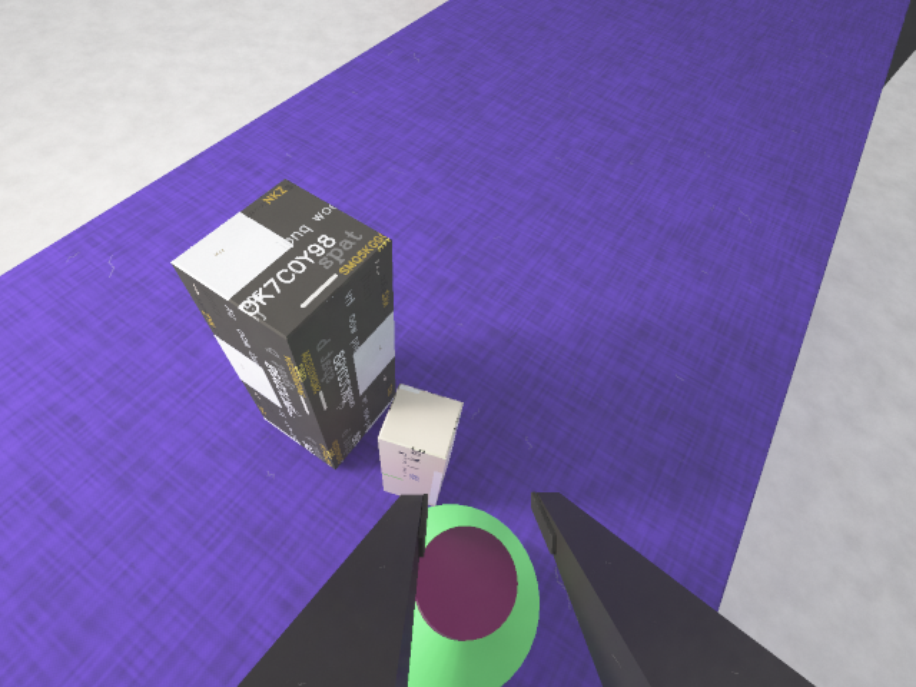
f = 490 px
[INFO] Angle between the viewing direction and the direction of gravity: 32 deg
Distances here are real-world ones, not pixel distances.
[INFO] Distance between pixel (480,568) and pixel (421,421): 96 mm
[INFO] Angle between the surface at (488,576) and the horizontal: 0 deg
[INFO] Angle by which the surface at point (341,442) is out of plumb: 0 deg
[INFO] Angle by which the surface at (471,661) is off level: 57 deg
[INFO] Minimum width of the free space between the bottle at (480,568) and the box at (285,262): 68 mm
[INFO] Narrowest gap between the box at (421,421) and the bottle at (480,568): 24 mm
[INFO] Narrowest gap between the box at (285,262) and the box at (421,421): 23 mm
